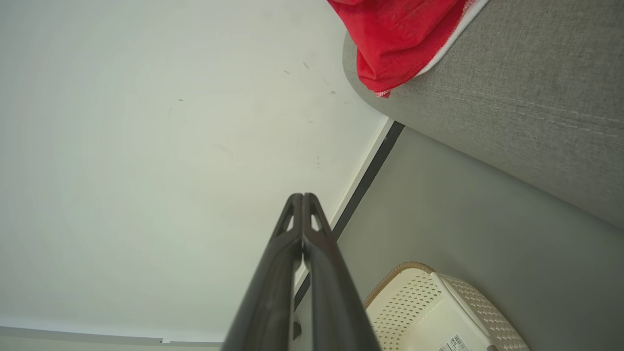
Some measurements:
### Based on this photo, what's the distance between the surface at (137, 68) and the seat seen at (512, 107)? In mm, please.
650

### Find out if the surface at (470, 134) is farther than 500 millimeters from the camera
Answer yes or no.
no

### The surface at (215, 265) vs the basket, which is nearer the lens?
basket

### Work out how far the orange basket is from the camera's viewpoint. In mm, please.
not found

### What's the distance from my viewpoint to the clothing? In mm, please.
204

